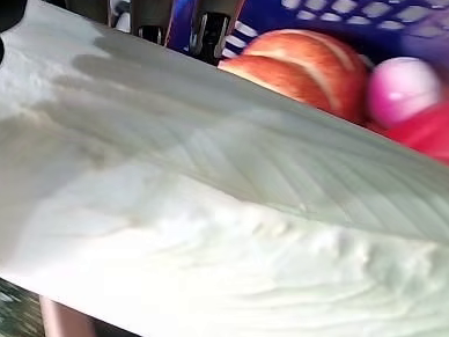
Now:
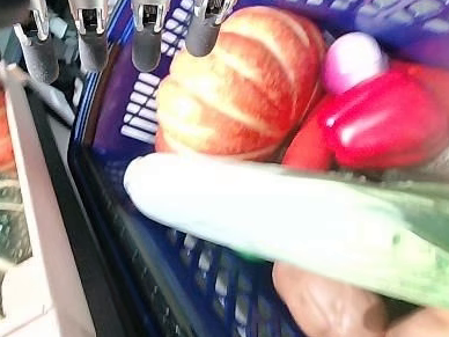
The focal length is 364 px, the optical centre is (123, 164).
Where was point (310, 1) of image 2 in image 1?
[356, 21]
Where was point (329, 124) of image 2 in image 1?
hidden
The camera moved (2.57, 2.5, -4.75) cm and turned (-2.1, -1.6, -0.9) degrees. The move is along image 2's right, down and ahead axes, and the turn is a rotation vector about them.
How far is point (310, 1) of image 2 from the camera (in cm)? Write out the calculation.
Match in image 1: (356, 21)
Lens distortion: small
With the camera's turn undone = (356, 21) rotated by (2.1, 1.6, 0.9) degrees = (377, 6)
Parallax in x = 377 - 310 = 67 px
Pixels from centre = 377 - 123 = 254 px
Depth = (focal length * move right - pixels from centre * move ahead) / parallax = (364 * 2.57 - 254 * (-4.75)) / 67 = (935.48 - (-1206.5)) / 67 = 2141.98 / 67 = 32.0 cm
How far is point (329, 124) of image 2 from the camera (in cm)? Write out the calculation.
Match in image 1: hidden, so can't triangulate
Estimated depth ≈ 29.8 cm
